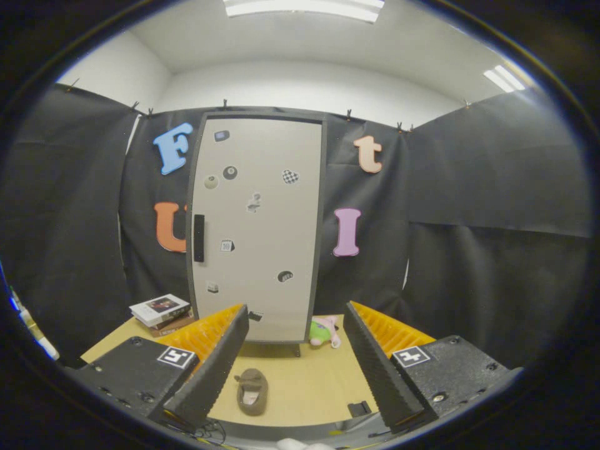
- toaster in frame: False.
- tall grey shoe cabinet in frame: True.
- pixel of the dark vertical handle: [199, 237]
